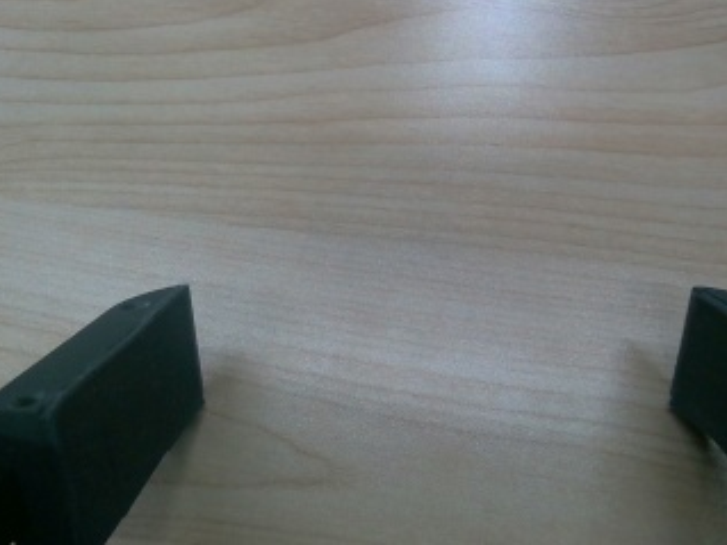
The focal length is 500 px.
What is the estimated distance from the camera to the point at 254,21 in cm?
15.3

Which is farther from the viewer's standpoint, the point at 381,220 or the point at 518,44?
the point at 518,44

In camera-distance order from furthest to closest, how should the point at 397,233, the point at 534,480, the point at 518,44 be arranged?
1. the point at 518,44
2. the point at 397,233
3. the point at 534,480

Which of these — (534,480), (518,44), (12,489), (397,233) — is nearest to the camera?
(12,489)

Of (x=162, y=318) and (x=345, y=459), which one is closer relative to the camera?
(x=162, y=318)

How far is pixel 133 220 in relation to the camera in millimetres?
122

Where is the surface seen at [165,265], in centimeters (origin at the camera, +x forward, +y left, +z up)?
(11.6, 4.5, 0.2)

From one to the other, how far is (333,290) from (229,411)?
0.033 meters

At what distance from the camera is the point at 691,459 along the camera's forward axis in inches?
3.64

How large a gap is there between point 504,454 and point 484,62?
108 millimetres

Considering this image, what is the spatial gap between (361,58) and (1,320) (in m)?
0.112

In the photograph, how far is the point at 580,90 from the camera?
0.445 ft

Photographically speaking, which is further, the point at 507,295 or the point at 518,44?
the point at 518,44

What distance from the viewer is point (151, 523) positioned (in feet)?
0.307

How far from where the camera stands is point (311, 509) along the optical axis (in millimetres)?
93

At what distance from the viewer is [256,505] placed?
9.4cm

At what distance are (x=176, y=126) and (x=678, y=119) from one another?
13.6 centimetres

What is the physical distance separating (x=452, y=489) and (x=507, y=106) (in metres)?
0.099

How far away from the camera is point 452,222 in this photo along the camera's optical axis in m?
0.119

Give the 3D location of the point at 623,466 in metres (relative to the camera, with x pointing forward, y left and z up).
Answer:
(0.093, -0.051, -0.038)

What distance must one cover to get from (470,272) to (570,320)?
24mm

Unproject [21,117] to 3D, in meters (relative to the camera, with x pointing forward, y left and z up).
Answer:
(0.139, 0.092, 0.042)

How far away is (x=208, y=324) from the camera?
110 mm
